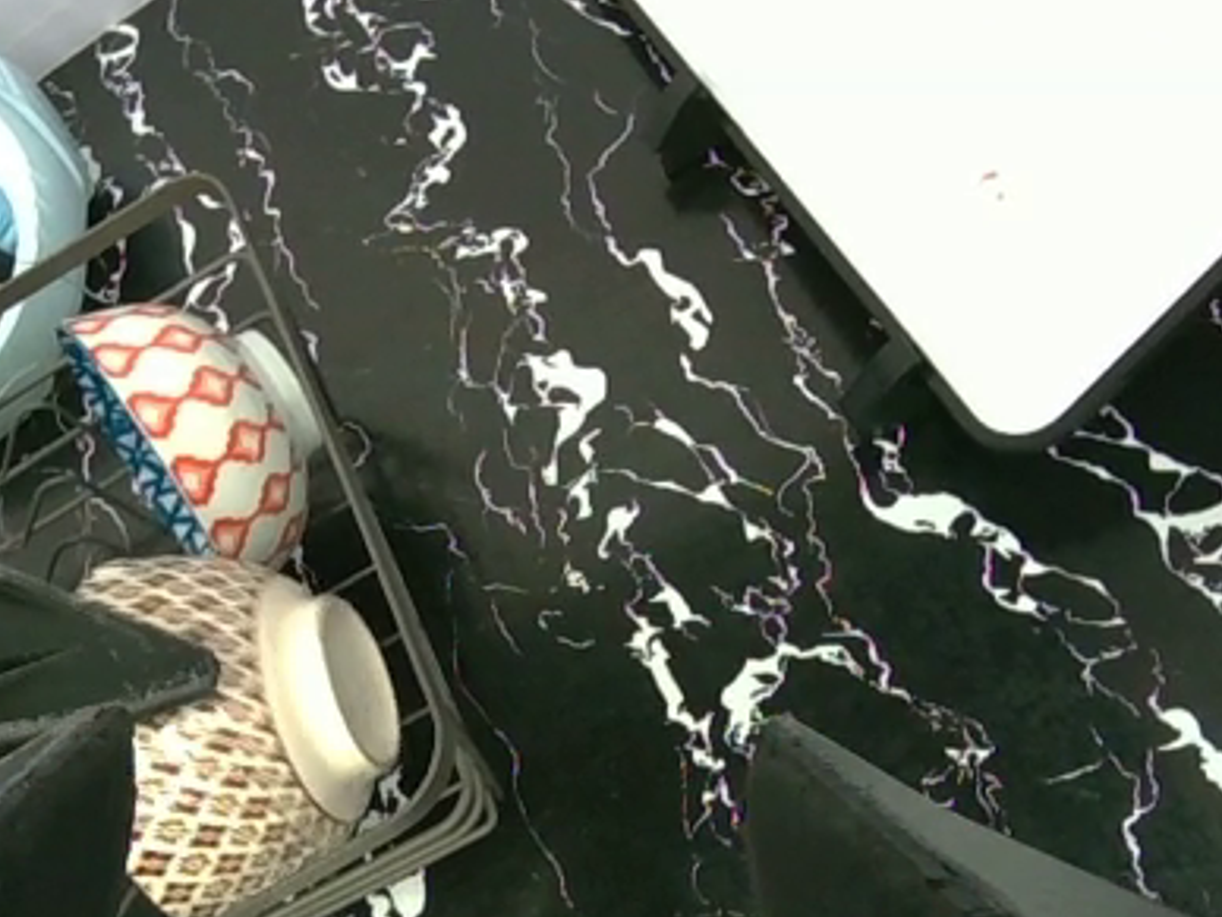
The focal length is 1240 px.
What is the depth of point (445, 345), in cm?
50.4
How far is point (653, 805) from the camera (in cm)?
40.7
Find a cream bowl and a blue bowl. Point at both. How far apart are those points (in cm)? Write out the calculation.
Cream bowl: pixel (222, 735), depth: about 31.9 cm
Blue bowl: pixel (196, 423), depth: about 38.4 cm
Difference across the image: about 9.1 cm
Depth difference = 38.4 - 31.9 = 6.5 cm
Straight-line distance = sqrt(difference across the image^2 + depth difference^2) = sqrt(9.1^2 + 6.5^2) = 11.2 cm
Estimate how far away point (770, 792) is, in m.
0.14
